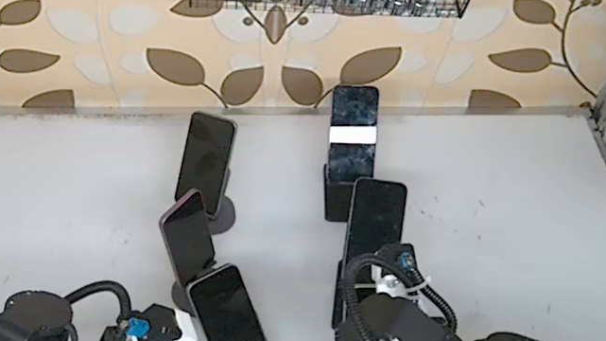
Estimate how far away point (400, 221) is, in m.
0.918
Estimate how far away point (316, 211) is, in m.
1.096
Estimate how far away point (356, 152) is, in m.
1.045
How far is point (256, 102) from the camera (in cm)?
125.7
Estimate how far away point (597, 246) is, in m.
1.053
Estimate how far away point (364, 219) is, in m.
0.924
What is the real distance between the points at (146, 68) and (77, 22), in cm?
14.3
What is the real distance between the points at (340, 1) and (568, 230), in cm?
51.8
